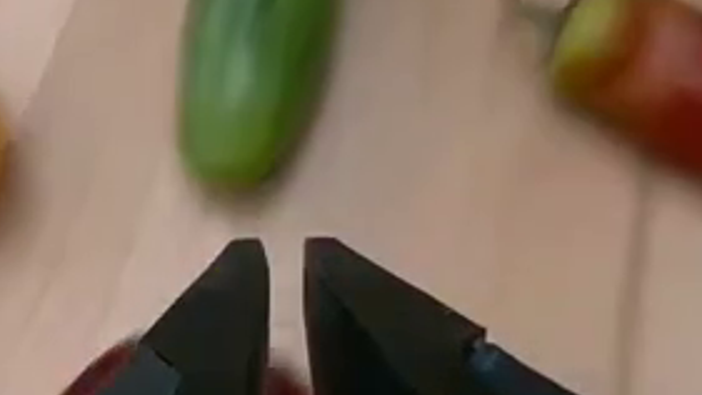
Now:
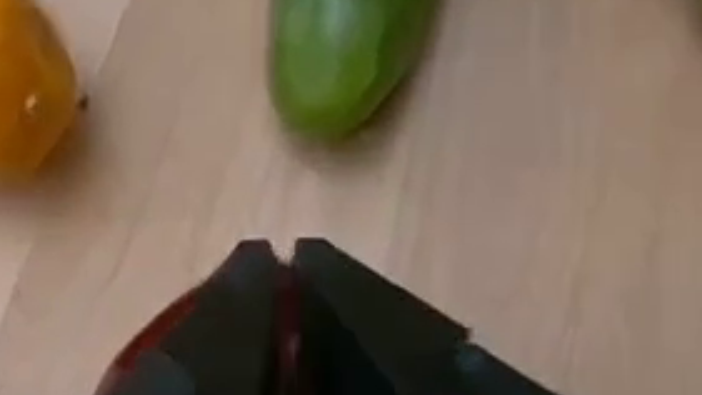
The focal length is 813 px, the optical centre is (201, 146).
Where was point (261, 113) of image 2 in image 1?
[170, 164]
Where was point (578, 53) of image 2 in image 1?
[446, 116]
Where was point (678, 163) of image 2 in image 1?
[525, 215]
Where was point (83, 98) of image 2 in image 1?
[7, 146]
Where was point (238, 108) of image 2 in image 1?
[150, 159]
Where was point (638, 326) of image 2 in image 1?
hidden
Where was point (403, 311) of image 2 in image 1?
on the gripper
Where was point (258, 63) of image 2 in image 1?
[169, 117]
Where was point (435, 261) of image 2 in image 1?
hidden
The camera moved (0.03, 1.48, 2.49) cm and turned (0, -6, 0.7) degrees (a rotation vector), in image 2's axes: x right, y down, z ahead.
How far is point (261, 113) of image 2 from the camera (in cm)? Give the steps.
Same point in image 1: (170, 164)
Lens distortion: small
With the camera's turn undone = (170, 164) rotated by (0, 6, -0.7) degrees = (255, 164)
Parallax in y = 164 - 113 = 51 px
Pixels from centre = 164 - 146 = 18 px
Depth = (focal length * move down - pixels from centre * move ahead) / parallax = (813 * 1.48 - 18 * 2.49) / 51 = (1203.24 - 44.82) / 51 = 1158.42 / 51 = 22.7 cm
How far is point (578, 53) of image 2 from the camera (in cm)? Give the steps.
Same point in image 1: (446, 116)
Lens distortion: small
With the camera's turn undone = (446, 116) rotated by (0, 6, -0.7) degrees = (542, 111)
Parallax in y = 111 - 53 = 58 px
Pixels from centre = 111 - 146 = -35 px
Depth = (focal length * move down - pixels from centre * move ahead) / parallax = (813 * 1.48 - (-35) * 2.49) / 58 = (1203.24 - (-87.15)) / 58 = 1290.39 / 58 = 22.2 cm
